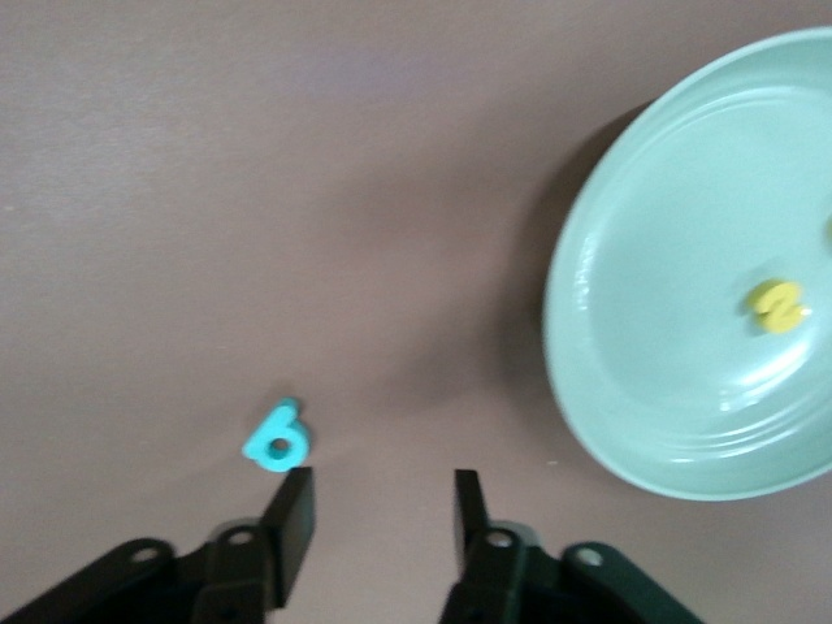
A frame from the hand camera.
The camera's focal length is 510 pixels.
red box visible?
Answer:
No
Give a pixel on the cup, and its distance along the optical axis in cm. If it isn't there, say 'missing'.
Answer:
missing
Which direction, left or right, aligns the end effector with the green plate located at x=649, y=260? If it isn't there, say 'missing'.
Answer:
right
